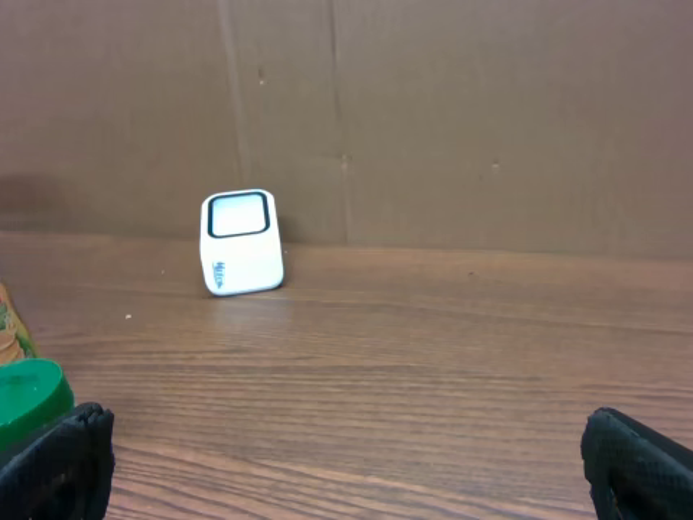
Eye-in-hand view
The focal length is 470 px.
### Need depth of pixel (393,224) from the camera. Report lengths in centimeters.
approximately 63.3 centimetres

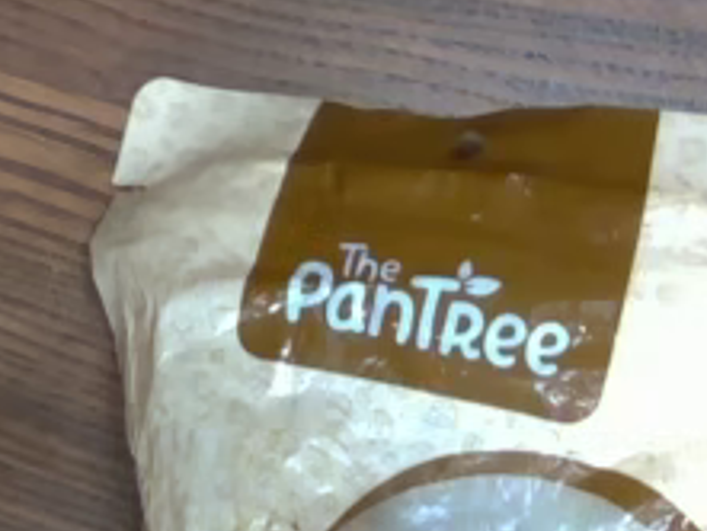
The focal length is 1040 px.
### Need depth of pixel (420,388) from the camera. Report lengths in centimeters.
approximately 20.6 centimetres

